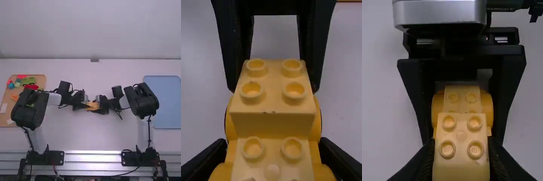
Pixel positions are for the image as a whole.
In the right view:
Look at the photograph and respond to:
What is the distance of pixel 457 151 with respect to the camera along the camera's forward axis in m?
0.084

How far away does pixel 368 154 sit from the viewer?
14.2cm

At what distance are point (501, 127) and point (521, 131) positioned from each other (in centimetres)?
3.6

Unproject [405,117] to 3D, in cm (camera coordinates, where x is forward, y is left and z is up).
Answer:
(16.2, 5.1, -2.9)

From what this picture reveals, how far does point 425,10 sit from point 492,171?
0.091m

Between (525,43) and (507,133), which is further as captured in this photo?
(525,43)

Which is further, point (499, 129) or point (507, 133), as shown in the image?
point (507, 133)

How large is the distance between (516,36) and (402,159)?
0.150 metres

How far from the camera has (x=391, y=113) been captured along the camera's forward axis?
165mm

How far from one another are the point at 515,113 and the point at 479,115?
81mm

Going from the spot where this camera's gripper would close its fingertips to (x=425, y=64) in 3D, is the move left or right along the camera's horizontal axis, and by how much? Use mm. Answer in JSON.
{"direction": "left", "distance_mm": 29}

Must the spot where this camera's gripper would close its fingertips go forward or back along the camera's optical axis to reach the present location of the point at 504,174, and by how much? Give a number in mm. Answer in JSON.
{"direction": "back", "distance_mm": 37}

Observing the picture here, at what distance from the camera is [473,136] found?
0.290 ft

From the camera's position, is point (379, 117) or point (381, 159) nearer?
point (381, 159)

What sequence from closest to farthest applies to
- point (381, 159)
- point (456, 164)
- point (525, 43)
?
point (456, 164), point (381, 159), point (525, 43)

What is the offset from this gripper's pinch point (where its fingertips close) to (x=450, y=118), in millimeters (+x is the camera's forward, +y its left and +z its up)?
(3, 8, 17)

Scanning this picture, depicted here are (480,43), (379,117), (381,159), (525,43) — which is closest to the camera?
(480,43)

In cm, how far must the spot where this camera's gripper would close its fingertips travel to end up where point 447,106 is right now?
2.8

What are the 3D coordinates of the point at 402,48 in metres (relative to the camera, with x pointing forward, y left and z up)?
(0.227, 0.075, 0.063)

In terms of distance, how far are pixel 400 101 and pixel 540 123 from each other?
0.513ft

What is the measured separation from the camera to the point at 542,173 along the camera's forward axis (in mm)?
123

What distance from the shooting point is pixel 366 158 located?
0.460 feet

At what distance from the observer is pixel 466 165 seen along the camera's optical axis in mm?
80

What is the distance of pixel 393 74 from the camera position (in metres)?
0.198

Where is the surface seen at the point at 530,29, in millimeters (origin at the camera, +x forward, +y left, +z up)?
(242, -133, 105)

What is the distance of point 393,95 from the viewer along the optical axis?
179 mm

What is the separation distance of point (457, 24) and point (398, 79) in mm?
139
